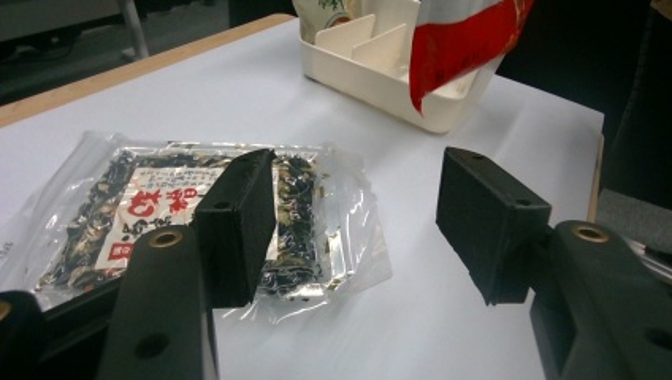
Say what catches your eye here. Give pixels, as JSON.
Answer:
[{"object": "clear bag", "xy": [151, 206]}]

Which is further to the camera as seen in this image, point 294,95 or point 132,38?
point 132,38

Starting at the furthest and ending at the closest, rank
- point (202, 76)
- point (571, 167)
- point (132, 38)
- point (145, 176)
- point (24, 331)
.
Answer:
point (132, 38) → point (202, 76) → point (571, 167) → point (145, 176) → point (24, 331)

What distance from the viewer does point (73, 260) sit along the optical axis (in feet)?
0.741

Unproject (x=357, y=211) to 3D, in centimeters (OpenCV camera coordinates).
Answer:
(1.7, 1.6, 27.3)

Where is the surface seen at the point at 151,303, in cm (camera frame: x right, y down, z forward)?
(-3.0, 1.9, 5.6)

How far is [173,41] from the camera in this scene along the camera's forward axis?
193.3 centimetres

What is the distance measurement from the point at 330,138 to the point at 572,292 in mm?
323

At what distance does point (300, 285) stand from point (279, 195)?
84 millimetres

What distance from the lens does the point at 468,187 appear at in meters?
0.092

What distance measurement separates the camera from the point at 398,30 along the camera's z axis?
0.460 meters

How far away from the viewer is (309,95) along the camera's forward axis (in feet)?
1.407

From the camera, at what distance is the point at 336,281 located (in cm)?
23.3

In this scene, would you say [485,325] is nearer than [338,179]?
Yes

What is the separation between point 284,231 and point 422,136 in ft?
0.701

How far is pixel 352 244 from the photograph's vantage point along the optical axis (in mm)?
252

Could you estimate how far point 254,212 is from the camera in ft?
0.284

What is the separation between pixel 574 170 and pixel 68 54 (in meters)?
2.187
